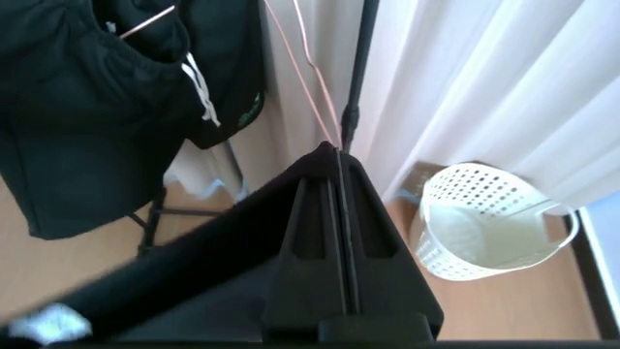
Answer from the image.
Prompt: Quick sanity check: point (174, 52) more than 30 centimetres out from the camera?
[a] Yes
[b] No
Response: [a] Yes

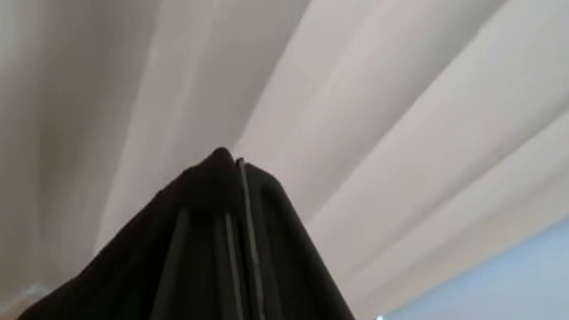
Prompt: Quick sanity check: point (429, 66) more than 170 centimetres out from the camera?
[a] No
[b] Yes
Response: [a] No

